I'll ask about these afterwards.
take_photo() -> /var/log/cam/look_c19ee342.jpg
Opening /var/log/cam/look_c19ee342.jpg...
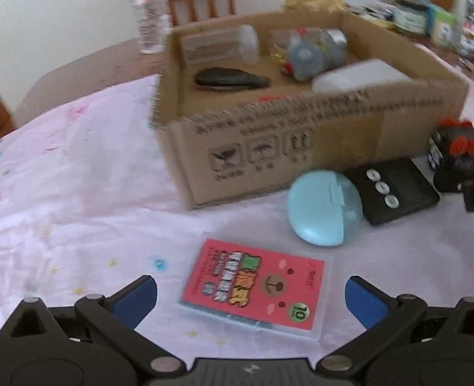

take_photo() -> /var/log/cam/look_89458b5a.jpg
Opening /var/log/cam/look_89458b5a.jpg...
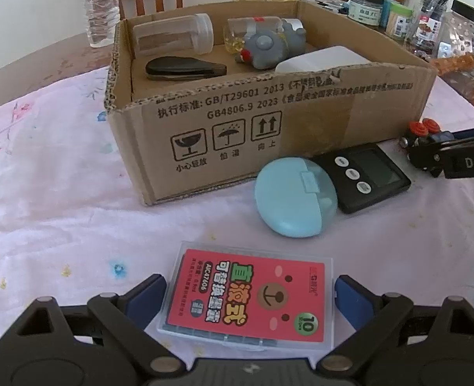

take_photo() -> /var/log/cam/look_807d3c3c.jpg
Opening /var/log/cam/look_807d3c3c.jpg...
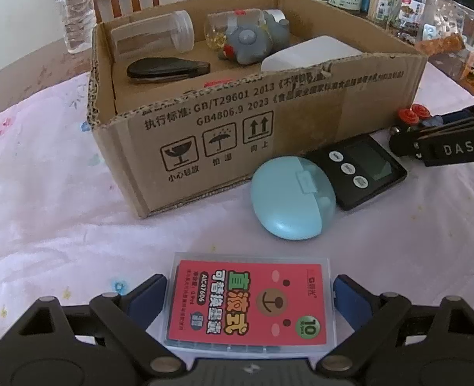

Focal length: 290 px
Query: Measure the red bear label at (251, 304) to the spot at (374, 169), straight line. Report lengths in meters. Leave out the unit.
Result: 0.132
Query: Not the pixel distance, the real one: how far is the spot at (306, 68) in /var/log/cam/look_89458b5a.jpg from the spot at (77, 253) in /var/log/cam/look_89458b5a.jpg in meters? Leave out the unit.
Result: 0.210
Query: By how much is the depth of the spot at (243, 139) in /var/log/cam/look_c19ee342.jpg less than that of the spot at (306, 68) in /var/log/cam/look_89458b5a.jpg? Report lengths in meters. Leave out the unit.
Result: 0.030
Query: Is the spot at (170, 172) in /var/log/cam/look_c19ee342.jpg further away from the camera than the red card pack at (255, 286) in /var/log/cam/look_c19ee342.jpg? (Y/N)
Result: Y.
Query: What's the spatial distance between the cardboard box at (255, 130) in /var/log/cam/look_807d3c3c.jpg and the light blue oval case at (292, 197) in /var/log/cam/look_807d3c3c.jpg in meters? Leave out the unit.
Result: 0.044
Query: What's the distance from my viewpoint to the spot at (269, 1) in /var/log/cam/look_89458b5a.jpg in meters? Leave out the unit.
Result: 0.330
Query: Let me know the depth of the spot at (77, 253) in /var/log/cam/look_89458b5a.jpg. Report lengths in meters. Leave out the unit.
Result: 0.163
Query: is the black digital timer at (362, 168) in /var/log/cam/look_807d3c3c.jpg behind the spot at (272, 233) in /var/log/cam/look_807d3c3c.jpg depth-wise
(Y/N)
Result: Y.
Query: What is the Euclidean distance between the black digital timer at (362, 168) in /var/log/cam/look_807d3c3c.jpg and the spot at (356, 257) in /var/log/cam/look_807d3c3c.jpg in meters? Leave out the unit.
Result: 0.069
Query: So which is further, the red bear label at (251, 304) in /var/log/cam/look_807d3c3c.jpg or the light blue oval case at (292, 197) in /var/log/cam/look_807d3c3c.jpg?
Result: light blue oval case
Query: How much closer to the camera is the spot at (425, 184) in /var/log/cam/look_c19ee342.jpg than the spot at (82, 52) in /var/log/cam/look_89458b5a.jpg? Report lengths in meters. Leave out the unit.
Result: 0.219
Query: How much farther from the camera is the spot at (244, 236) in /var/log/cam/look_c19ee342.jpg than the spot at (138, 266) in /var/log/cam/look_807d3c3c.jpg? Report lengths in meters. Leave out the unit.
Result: 0.033
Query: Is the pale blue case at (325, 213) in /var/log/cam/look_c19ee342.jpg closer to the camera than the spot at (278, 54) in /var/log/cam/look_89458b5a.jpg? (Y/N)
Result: Y.
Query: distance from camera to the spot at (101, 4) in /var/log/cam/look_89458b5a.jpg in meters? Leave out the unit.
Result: 0.366
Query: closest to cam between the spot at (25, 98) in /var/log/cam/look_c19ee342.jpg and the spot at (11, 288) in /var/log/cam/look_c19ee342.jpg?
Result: spot at (11, 288) in /var/log/cam/look_c19ee342.jpg
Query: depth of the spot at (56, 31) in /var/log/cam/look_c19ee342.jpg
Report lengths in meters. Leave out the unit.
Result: 0.967
